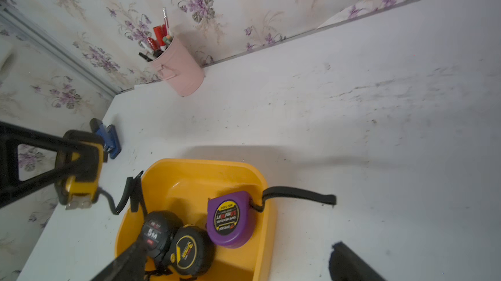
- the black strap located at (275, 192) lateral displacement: 4 centimeters to the right
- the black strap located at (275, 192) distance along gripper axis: 10 centimeters
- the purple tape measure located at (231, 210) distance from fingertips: 18 centimeters
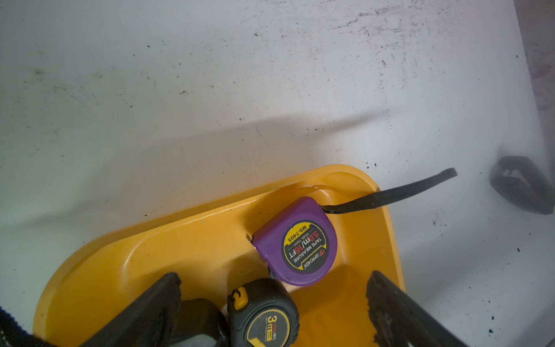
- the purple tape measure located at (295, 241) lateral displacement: 2 centimeters to the right
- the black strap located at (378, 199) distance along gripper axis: 7 centimeters
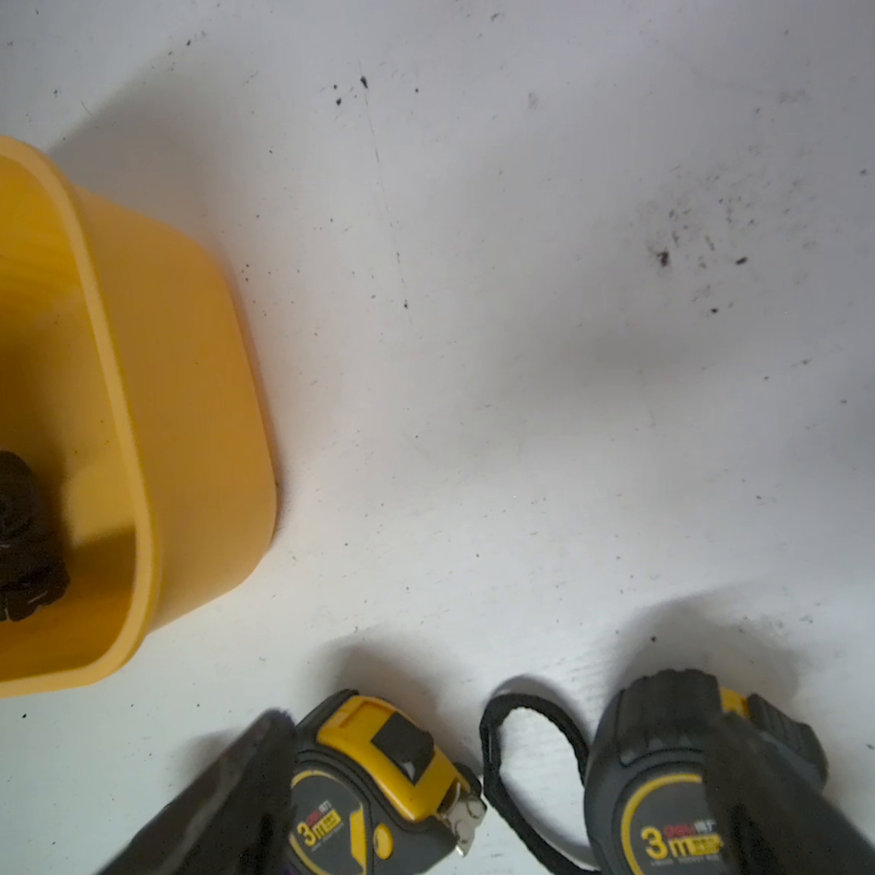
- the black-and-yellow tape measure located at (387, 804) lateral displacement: 3 centimeters to the left
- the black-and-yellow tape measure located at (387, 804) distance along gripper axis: 3 centimeters
